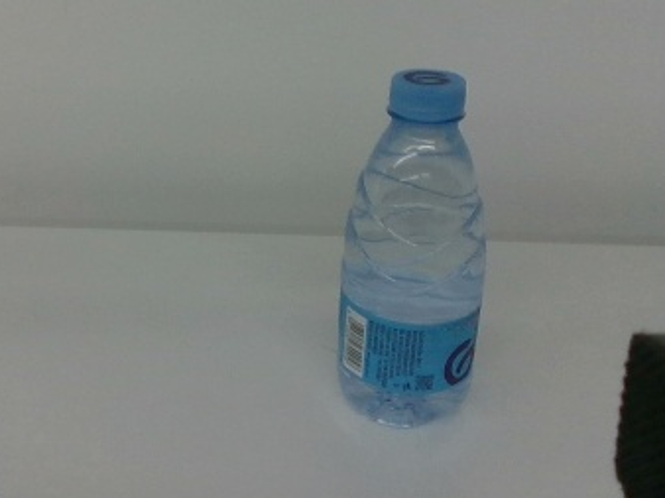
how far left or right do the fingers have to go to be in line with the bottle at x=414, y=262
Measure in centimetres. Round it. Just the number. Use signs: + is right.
5
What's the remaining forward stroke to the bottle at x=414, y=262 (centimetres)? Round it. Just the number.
24
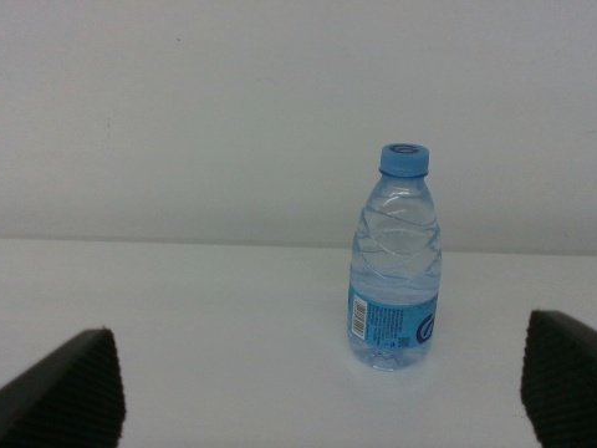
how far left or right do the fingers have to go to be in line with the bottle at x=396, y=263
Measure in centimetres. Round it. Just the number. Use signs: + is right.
6
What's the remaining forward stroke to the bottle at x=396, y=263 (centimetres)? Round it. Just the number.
24
